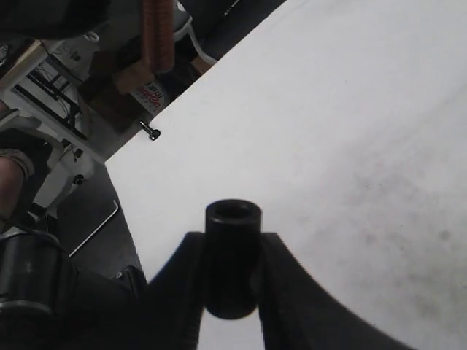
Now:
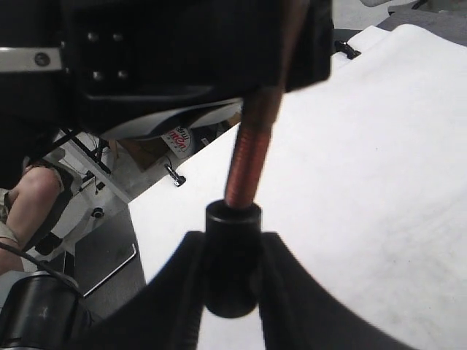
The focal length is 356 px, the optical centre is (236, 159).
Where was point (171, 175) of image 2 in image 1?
[145, 130]
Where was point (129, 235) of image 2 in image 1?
[109, 192]
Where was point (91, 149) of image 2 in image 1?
[63, 117]
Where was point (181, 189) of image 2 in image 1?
[156, 142]
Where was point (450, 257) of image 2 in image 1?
[419, 177]
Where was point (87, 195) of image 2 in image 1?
[66, 164]
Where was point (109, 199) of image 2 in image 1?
[89, 166]
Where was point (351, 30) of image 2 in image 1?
out of view
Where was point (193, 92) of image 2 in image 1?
moved
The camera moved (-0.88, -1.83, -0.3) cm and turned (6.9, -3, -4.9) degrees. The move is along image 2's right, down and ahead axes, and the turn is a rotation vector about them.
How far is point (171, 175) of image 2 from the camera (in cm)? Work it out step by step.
Same point in image 1: (145, 130)
Lens distortion: small
With the camera's turn undone = (145, 130) rotated by (-6.9, 3, 4.9) degrees = (166, 166)
Parallax in y = 166 - 175 = -9 px, too small to triangulate
Depth ≈ 68.8 cm
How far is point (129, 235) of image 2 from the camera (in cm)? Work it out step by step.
Same point in image 1: (109, 192)
Lens distortion: small
With the camera's turn undone = (109, 192) rotated by (-6.9, 3, 4.9) degrees = (124, 225)
Parallax in y = 225 - 235 = -10 px
Pixels from centre = 225 - 159 = 66 px
Depth = (focal length · move down - pixels from centre · move ahead) / parallax = (356 · (-1.83) - 66 · (-0.3)) / (-10) = (-651.48 - (-19.8)) / (-10) = -631.68 / (-10) = 63.2 cm
